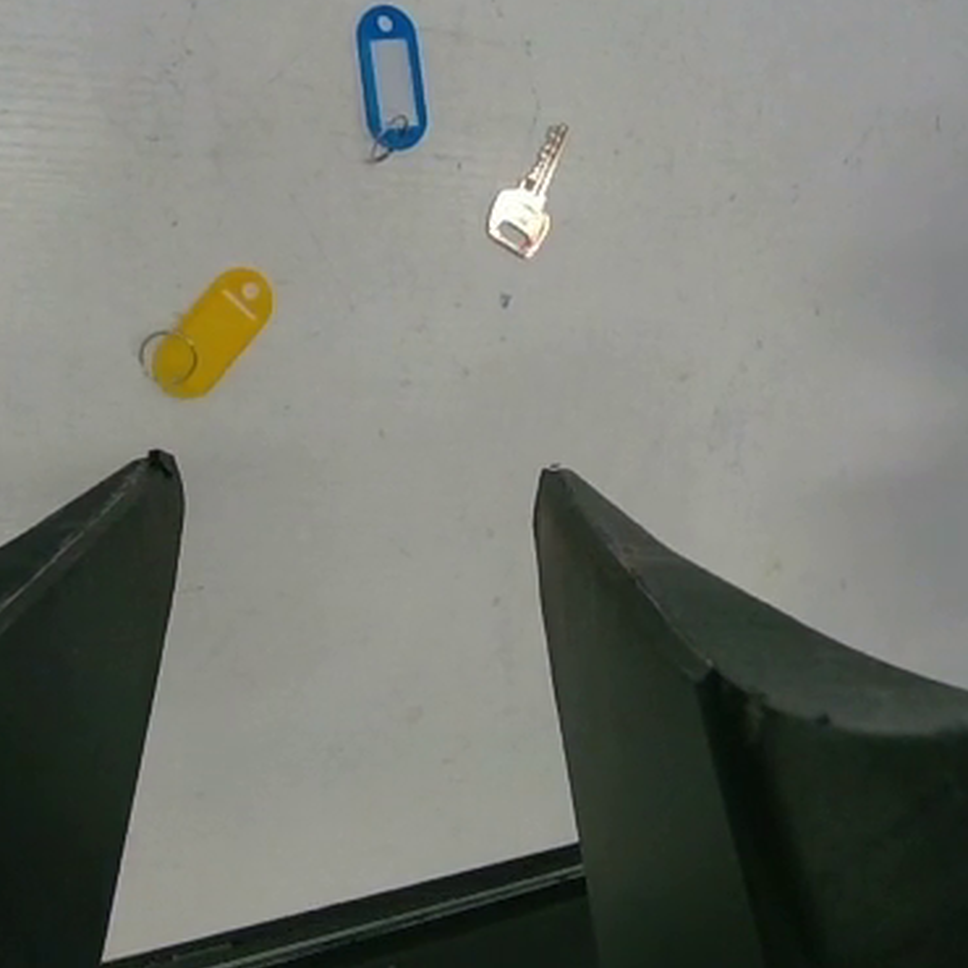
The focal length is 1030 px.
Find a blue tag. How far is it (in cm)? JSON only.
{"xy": [388, 56], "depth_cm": 35.3}
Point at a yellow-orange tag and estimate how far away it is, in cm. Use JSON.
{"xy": [231, 310], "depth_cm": 33.5}
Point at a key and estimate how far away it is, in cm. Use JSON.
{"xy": [516, 223], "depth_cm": 38.2}
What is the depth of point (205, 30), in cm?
32.4
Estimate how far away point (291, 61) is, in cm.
33.8
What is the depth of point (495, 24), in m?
0.371
